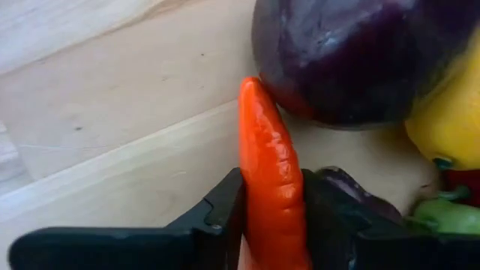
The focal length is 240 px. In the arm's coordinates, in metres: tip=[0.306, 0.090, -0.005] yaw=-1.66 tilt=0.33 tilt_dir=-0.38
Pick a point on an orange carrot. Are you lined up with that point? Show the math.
Orange carrot: pixel (268, 160)
Spot straight below the gripper: (264, 179)
Gap right in the image ≈ -0.003 m
Gap up in the image ≈ 0.011 m
Image right, in the arm's axes = (cos(yaw), sin(yaw)) = (cos(-1.66), sin(-1.66)) = (-0.089, -0.996)
Image up, in the arm's axes = (-sin(yaw), cos(yaw)) = (0.996, -0.089)
Move = gap right × image right + gap up × image up = -0.003 × (-0.089, -0.996) + 0.011 × (0.996, -0.089) = (0.011, 0.002) m
Goal = tip + move = (0.306, 0.090) + (0.011, 0.002) = (0.317, 0.092) m
Distance to move = √(0.011² + 0.002²) = 0.011 m
Lined up (within 0.02 m)? 0.011 < 0.02, so yes
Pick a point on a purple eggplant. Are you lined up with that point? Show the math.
Purple eggplant: pixel (355, 56)
Spot straight below the gripper: (264, 179)
Gap right in the image ≈ 0.019 m
Gap up in the image ≈ 0.043 m
Image right, in the arm's axes = (cos(yaw), sin(yaw)) = (cos(-1.66), sin(-1.66)) = (-0.089, -0.996)
Image up, in the arm's axes = (-sin(yaw), cos(yaw)) = (0.996, -0.089)
Move = gap right × image right + gap up × image up = 0.019 × (-0.089, -0.996) + 0.043 × (0.996, -0.089) = (0.041, -0.023) m
Goal = tip + move = (0.306, 0.090) + (0.041, -0.023) = (0.347, 0.067) m
Distance to move = √(0.041² + (-0.023)²) = 0.047 m
Lined up (within 0.02 m)? 0.047 ≥ 0.02, so no
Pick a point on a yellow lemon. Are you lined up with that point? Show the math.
Yellow lemon: pixel (442, 126)
Spot straight below the gripper: (264, 179)
Gap right in the image ≈ 0.059 m
Gap up in the image ≈ 0.023 m
Image right, in the arm's axes = (cos(yaw), sin(yaw)) = (cos(-1.66), sin(-1.66)) = (-0.089, -0.996)
Image up, in the arm's axes = (-sin(yaw), cos(yaw)) = (0.996, -0.089)
Move = gap right × image right + gap up × image up = 0.059 × (-0.089, -0.996) + 0.023 × (0.996, -0.089) = (0.018, -0.061) m
Goal = tip + move = (0.306, 0.090) + (0.018, -0.061) = (0.324, 0.029) m
Distance to move = √(0.018² + (-0.061)²) = 0.064 m
Lined up (within 0.02 m)? 0.064 ≥ 0.02, so no
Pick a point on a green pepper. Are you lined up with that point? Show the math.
Green pepper: pixel (445, 217)
Spot straight below the gripper: (264, 179)
Gap right in the image ≈ 0.079 m
Gap up in the image ≈ -0.017 m
Image right, in the arm's axes = (cos(yaw), sin(yaw)) = (cos(-1.66), sin(-1.66)) = (-0.089, -0.996)
Image up, in the arm's axes = (-sin(yaw), cos(yaw)) = (0.996, -0.089)
Move = gap right × image right + gap up × image up = 0.079 × (-0.089, -0.996) + (-0.017) × (0.996, -0.089) = (-0.024, -0.077) m
Goal = tip + move = (0.306, 0.090) + (-0.024, -0.077) = (0.282, 0.013) m
Distance to move = √((-0.024)² + (-0.077)²) = 0.081 m
Lined up (within 0.02 m)? 0.081 ≥ 0.02, so no
